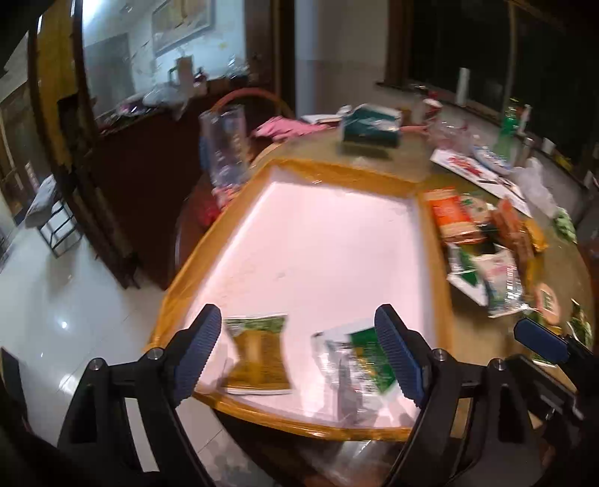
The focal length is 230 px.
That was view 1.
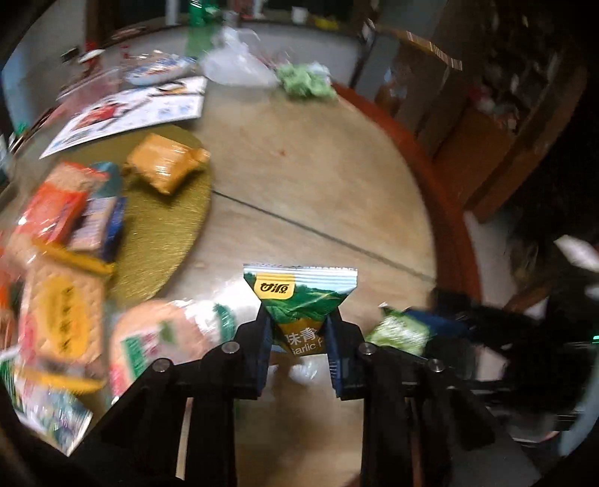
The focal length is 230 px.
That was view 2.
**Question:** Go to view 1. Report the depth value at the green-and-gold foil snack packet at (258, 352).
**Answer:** 5.7 in.

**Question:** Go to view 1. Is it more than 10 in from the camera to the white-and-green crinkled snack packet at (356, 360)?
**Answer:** No.

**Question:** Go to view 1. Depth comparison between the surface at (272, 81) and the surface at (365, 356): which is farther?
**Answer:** The surface at (272, 81), it's more distant.

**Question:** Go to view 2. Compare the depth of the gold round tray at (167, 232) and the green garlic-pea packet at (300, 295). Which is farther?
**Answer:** The more distant is the gold round tray.

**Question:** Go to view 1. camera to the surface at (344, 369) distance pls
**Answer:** I'd say 5.3 in.

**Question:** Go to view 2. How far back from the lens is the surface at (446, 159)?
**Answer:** Looks like 54.9 in.

